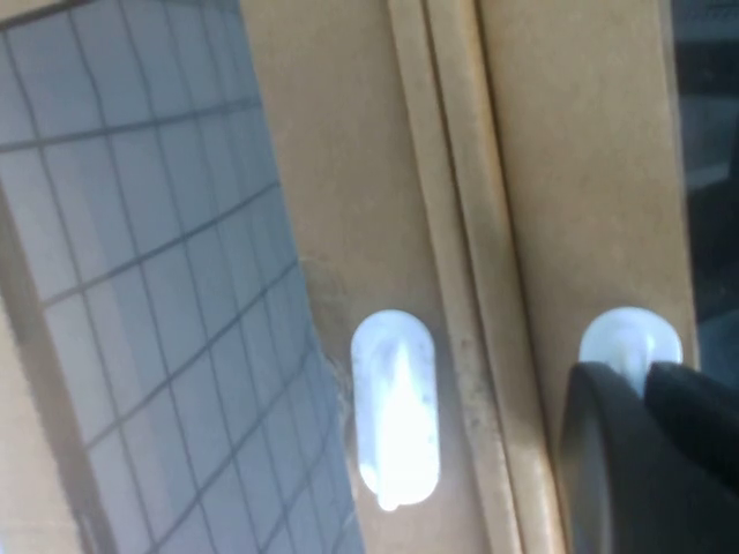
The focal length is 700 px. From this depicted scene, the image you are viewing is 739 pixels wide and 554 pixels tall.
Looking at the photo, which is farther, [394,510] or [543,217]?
[394,510]

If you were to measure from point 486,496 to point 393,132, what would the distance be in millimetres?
72

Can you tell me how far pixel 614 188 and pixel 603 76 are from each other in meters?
0.018

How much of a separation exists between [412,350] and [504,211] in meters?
0.030

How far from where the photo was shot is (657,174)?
0.372 ft

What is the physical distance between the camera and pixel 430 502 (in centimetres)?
14.1

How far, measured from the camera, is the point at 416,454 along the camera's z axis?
5.23 inches

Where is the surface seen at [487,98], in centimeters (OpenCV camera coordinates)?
(2.2, -3.2, 11.9)

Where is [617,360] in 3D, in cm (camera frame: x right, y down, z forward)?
(4.2, 1.2, 11.6)

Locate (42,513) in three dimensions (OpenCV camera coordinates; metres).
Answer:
(-0.080, 0.058, 0.178)

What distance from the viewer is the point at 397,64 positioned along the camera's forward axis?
0.397 ft

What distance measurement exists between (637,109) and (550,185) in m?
0.018

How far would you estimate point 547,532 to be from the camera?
134 mm

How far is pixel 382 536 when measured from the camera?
14.6 cm

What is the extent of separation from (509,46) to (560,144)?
18 millimetres

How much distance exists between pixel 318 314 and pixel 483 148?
1.78 inches

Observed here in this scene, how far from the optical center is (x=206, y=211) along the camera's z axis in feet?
0.998

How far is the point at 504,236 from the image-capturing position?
0.122 meters

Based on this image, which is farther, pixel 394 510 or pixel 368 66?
pixel 394 510

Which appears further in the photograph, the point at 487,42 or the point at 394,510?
the point at 394,510

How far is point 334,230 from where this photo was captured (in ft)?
0.433
